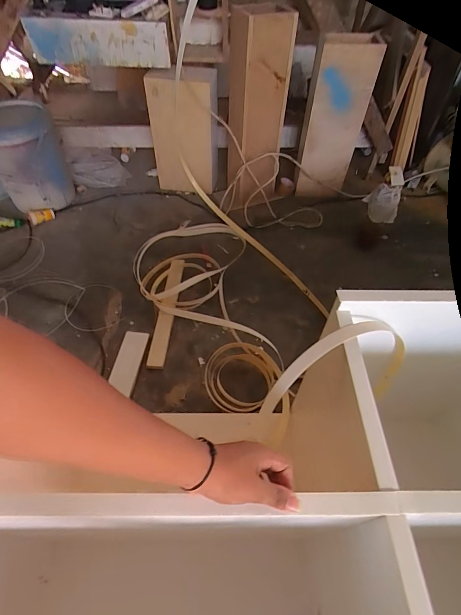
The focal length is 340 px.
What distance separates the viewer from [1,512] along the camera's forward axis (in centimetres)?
36.4

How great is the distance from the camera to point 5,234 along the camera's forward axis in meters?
1.47

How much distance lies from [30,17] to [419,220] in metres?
1.76

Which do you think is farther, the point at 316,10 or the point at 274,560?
the point at 316,10

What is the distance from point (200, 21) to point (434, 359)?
140.6 centimetres

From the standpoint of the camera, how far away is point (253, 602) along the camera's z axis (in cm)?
71.5

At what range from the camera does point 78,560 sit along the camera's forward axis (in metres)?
0.74

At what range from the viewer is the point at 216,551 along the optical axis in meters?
0.76

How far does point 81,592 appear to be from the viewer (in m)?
0.71

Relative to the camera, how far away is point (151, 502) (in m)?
0.37

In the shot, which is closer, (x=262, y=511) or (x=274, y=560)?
(x=262, y=511)

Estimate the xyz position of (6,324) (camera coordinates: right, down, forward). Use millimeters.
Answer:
(-154, 11, 234)

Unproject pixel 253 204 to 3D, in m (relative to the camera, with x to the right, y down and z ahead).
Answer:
(0.111, -0.506, 1.670)

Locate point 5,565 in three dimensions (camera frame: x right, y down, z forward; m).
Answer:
(-0.465, 0.534, 0.703)

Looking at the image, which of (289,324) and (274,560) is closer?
(274,560)

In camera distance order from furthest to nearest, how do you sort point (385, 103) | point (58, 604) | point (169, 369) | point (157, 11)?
point (385, 103) → point (157, 11) → point (169, 369) → point (58, 604)

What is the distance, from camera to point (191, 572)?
0.74 m

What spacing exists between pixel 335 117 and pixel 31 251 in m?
1.41

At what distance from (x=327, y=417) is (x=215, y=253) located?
2.748 ft

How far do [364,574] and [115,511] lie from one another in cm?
58.5

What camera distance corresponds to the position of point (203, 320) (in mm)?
1091

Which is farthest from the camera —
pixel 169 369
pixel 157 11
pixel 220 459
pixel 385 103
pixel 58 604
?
pixel 385 103
